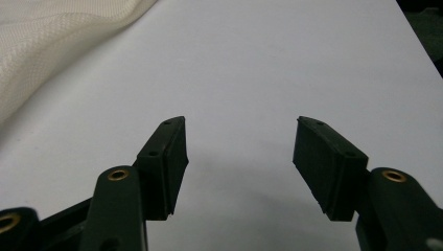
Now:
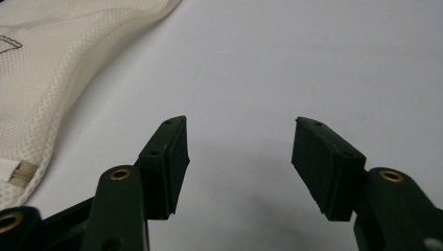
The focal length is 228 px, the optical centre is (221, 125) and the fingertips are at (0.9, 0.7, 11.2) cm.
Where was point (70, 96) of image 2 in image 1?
[10, 101]
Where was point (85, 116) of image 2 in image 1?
[27, 123]
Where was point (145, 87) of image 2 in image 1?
[100, 94]
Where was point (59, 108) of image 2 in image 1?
out of view
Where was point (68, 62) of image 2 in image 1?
[9, 64]
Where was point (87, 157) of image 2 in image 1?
[23, 167]
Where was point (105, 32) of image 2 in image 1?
[57, 36]
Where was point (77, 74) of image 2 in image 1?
[21, 78]
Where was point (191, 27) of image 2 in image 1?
[154, 36]
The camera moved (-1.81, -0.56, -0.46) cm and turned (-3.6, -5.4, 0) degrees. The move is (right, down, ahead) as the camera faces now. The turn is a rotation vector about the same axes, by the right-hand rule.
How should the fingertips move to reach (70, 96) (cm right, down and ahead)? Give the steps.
Match in image 1: (10, 101)
Lens distortion: small
With the camera's turn undone = (10, 101) rotated by (3.6, 5.4, 0) degrees = (45, 89)
Shift in x = 45 - 70 = -25 px
Pixels from centre = 45 - 221 = -176 px
Depth = (focal length * move right - pixels from centre * move ahead) / shift = (228 * (-1.81) - (-176) * (-0.46)) / (-25) = (-412.68 - 80.96) / (-25) = -493.64 / (-25) = 19.7 cm
Right of the camera = (x - centre x) * depth / focal length = (70 - 221) * 19.7 / 228 = -13.0 cm
Down from the camera = (y - centre y) * depth / focal length = (96 - 125) * 19.7 / 228 = -2.5 cm
From the fingertips = (right, down, depth) - fingertips = (-13.0, -2.5, 19.7) - (0.9, 0.7, 11.2) = (-13.9, -3.2, 8.5) cm
Between the fingers? no
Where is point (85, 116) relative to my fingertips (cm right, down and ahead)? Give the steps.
Match in image 1: (27, 123)
Lens distortion: small
With the camera's turn undone = (27, 123) rotated by (3.6, 5.4, 0) degrees = (61, 109)
Shift in x = 61 - 85 = -24 px
Pixels from centre = 61 - 221 = -160 px
Depth = (focal length * move right - pixels from centre * move ahead) / shift = (228 * (-1.81) - (-160) * (-0.46)) / (-24) = (-412.68 - 73.6) / (-24) = -486.28 / (-24) = 20.3 cm
Right of the camera = (x - centre x) * depth / focal length = (85 - 221) * 20.3 / 228 = -12.1 cm
Down from the camera = (y - centre y) * depth / focal length = (116 - 125) * 20.3 / 228 = -0.8 cm
From the fingertips = (right, down, depth) - fingertips = (-12.1, -0.8, 20.3) - (0.9, 0.7, 11.2) = (-13.0, -1.5, 9.1) cm
Between the fingers? no
